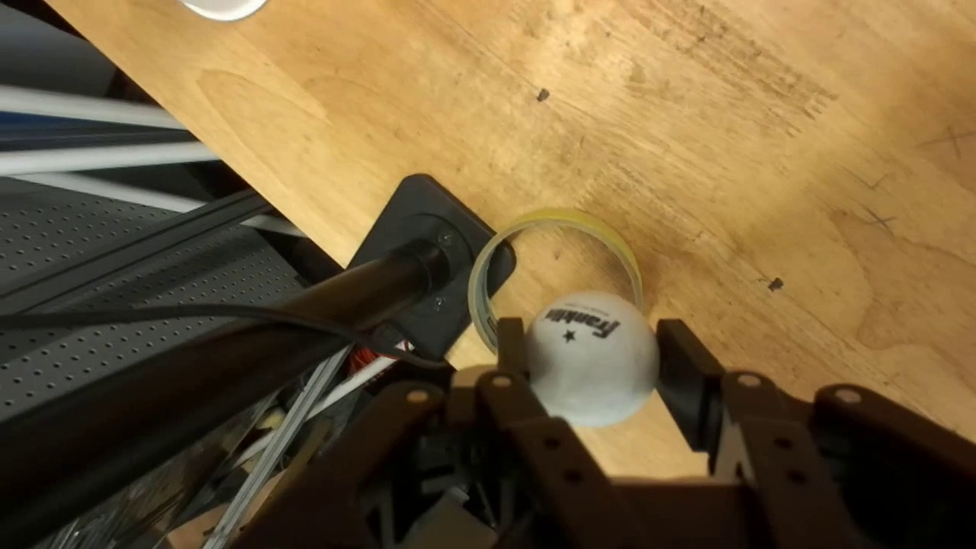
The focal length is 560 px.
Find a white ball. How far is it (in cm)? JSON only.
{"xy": [595, 361], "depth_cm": 15.0}
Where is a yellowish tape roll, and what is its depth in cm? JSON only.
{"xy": [577, 219], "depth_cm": 26.6}
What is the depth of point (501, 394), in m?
0.12
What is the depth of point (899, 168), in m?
0.23
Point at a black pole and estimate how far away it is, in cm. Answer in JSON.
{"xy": [89, 441], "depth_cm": 13.2}
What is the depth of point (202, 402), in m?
0.16
